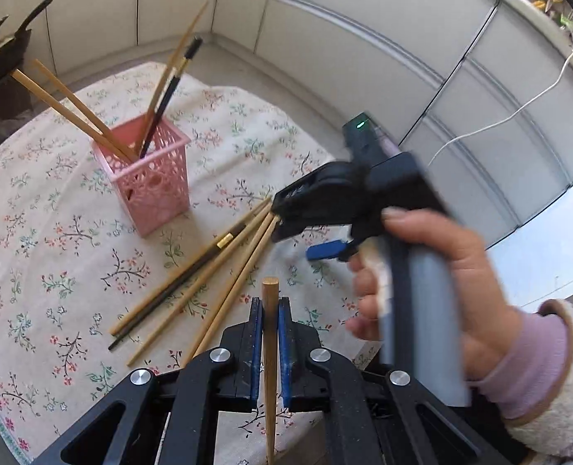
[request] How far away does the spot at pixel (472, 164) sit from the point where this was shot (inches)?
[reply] 21 inches
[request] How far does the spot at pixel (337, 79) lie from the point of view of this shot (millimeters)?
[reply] 733 millimeters
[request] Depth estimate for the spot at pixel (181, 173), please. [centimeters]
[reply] 23 centimeters
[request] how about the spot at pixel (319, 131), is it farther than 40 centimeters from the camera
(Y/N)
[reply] Y
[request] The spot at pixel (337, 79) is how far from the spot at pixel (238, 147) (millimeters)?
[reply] 610 millimeters
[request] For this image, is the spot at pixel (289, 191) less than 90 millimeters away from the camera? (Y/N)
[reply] N
